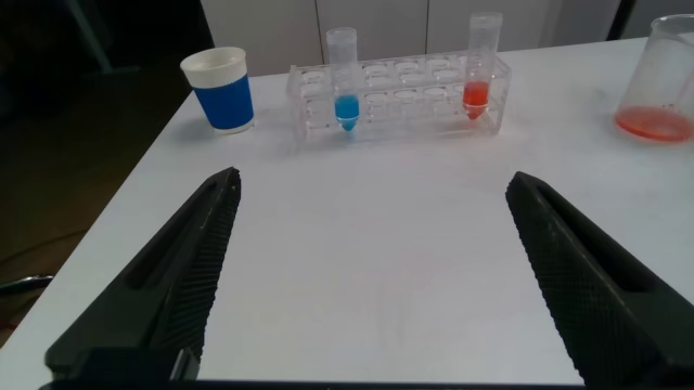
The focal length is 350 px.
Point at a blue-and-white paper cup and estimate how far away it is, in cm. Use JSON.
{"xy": [215, 70], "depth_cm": 40.0}
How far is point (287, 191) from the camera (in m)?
0.361
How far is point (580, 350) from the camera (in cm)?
7.8
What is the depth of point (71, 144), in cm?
210.3
